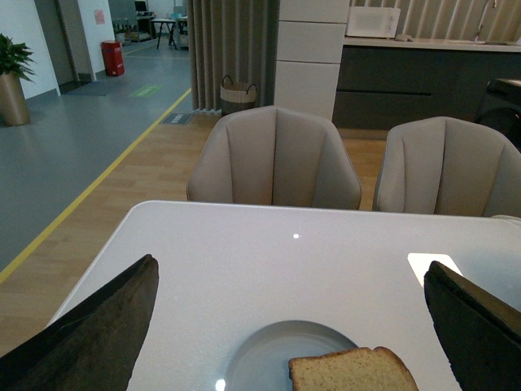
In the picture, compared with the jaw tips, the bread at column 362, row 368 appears lower.
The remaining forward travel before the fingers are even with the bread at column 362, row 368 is 0.161 m.
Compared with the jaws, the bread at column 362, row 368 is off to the right.
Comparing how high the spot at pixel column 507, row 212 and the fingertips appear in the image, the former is higher.
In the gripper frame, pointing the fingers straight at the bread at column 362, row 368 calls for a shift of 0.117 m to the right and 0.307 m down.
